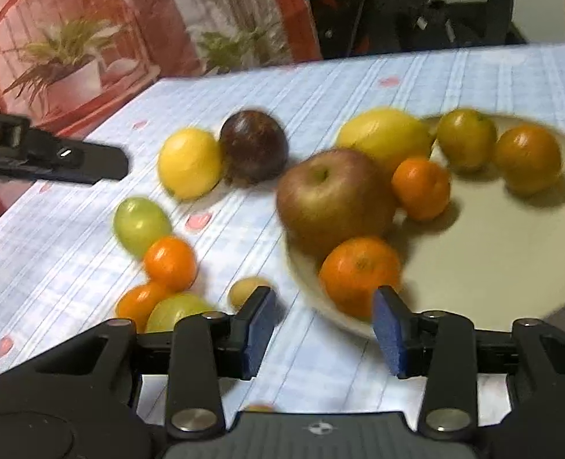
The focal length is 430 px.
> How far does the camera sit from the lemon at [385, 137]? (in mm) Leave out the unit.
258
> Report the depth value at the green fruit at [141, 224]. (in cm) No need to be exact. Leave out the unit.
30
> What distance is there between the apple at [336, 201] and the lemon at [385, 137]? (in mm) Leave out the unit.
68
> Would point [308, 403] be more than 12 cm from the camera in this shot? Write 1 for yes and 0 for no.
1
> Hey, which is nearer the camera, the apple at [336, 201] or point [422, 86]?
apple at [336, 201]
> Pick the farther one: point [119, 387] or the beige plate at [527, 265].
beige plate at [527, 265]
